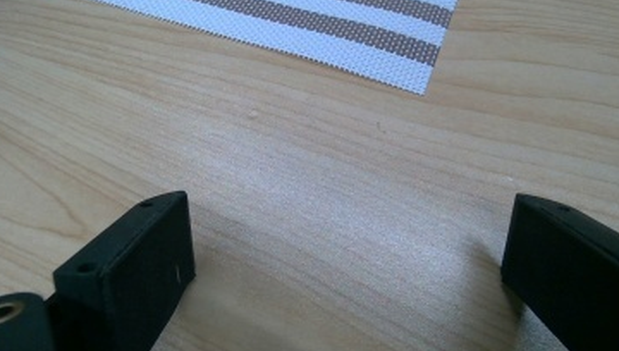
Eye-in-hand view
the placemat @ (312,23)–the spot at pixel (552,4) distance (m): 0.10
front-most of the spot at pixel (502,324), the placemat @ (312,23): spot at pixel (502,324)
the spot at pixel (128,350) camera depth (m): 0.06
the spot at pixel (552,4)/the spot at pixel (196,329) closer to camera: spot at pixel (196,329)
